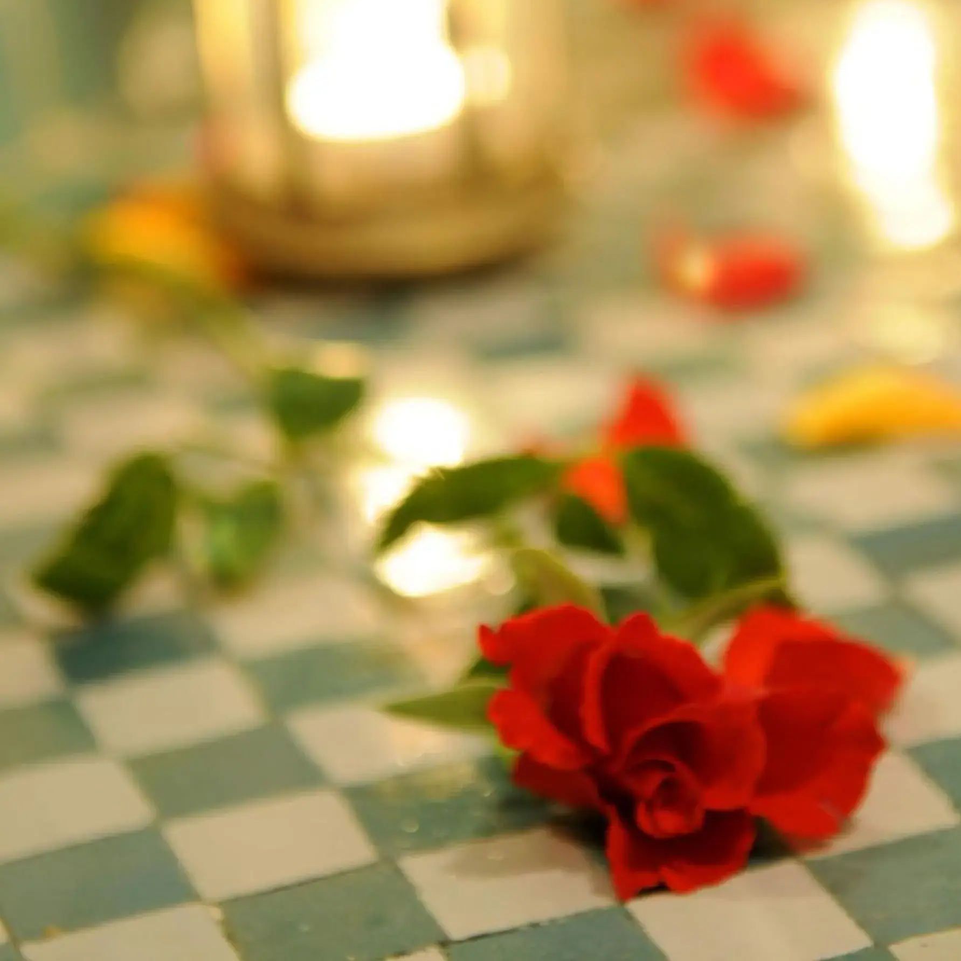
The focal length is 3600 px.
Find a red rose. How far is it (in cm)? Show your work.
Pixel: (691, 733)
Endpoints: (490, 717), (882, 749)
Size in pixels = sqrt((882 - 490)**2 + (749 - 717)**2) = 393 px
Physical size ~ 6.7 cm
Depth = focal length * physical size / size in pixels = 3600 * 6.7 / 393 = 61.4 cm
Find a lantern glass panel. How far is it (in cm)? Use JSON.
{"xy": [379, 27], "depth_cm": 85.8}
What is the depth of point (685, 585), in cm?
65.6
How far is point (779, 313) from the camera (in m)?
0.84
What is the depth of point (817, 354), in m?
0.81
